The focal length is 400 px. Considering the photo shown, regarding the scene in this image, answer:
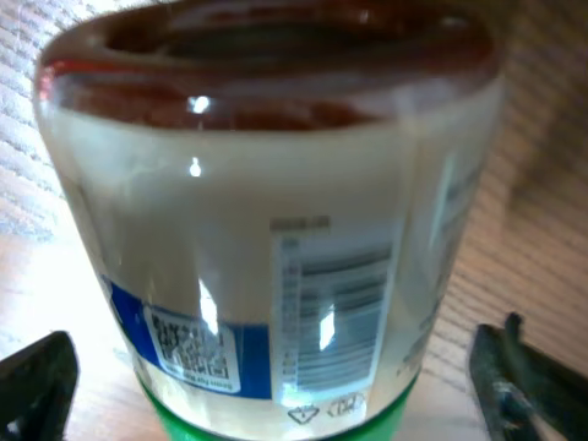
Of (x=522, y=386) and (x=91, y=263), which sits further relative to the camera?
(x=91, y=263)

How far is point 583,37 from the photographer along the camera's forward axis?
92 mm

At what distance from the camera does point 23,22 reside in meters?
0.088

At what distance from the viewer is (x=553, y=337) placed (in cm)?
15.4

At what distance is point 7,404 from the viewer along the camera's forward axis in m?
0.068

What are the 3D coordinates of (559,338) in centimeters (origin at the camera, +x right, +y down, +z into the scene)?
(9.8, 4.4, 15.4)

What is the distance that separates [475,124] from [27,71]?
11.3 cm

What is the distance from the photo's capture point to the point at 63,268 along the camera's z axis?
135mm

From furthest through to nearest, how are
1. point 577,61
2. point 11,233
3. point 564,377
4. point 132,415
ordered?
point 132,415
point 11,233
point 577,61
point 564,377

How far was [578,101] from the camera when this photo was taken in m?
0.101

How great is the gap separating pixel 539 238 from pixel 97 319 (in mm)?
158

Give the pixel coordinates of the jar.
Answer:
(270, 245)

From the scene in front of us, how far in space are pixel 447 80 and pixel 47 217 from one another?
0.399ft

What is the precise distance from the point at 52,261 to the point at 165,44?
0.303ft

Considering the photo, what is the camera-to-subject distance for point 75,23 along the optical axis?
8.9cm

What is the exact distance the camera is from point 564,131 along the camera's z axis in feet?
0.345

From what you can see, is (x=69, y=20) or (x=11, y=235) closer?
(x=69, y=20)

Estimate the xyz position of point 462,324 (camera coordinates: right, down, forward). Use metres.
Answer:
(0.061, 0.038, 0.150)
